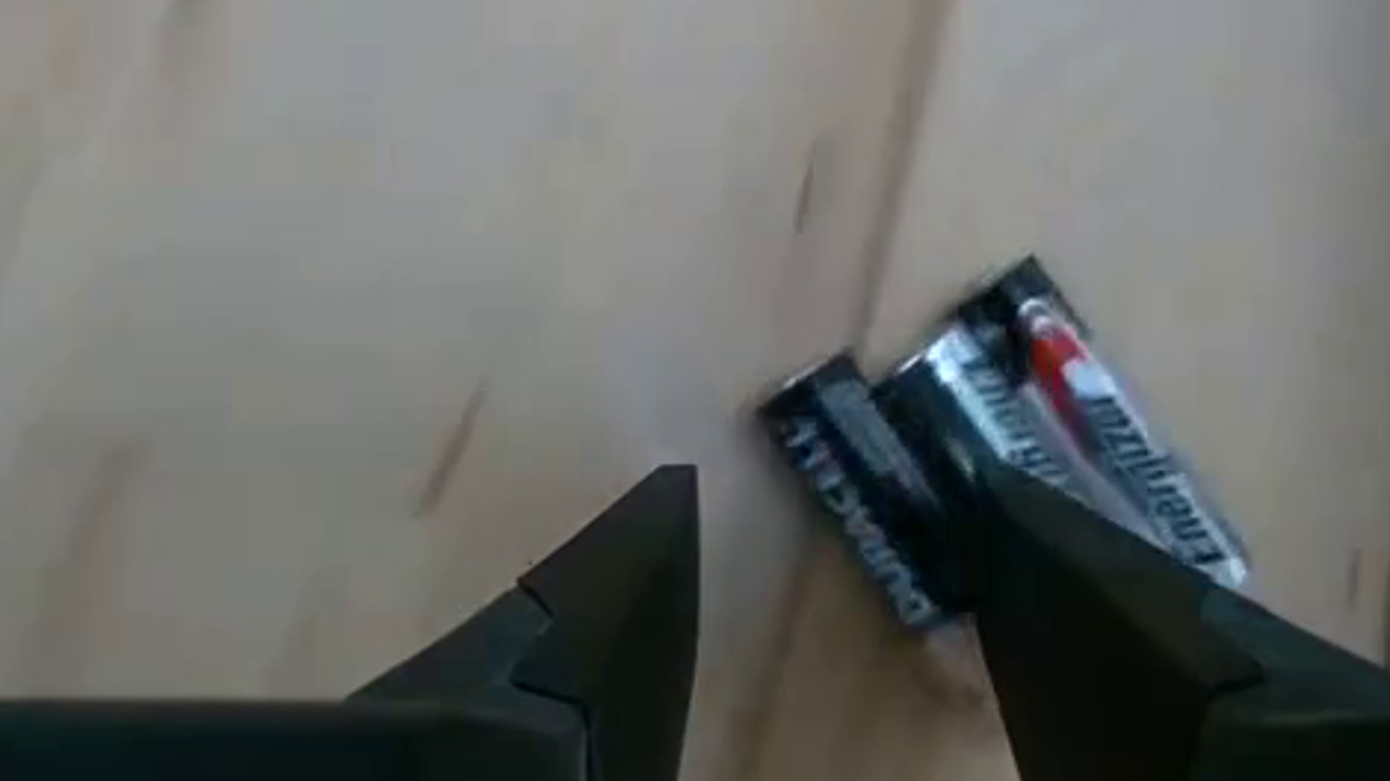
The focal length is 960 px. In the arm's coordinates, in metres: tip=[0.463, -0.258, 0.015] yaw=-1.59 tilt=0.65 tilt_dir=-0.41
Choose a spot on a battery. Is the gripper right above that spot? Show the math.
Battery: pixel (862, 474)
Where the gripper would land: (824, 509)
Offset right in the picture ~ 0.004 m
Offset up in the picture ~ 0.004 m
Picture right, in the arm's axes = (cos(yaw), sin(yaw)) = (cos(-1.59), sin(-1.59)) = (-0.019, -1.000)
Picture up, in the arm's axes = (-sin(yaw), cos(yaw)) = (1.000, -0.019)
Move = offset right * picture right + offset up * picture up = 0.004 * (-0.019, -1.000) + 0.004 * (1.000, -0.019) = (0.004, -0.004) m
Goal = tip + move = (0.463, -0.258) + (0.004, -0.004) = (0.467, -0.262) m
Distance to move = sqrt(0.004**2 + (-0.004)**2) = 0.006 m
Lined up (within 0.02 m)? 0.006 < 0.02, so yes
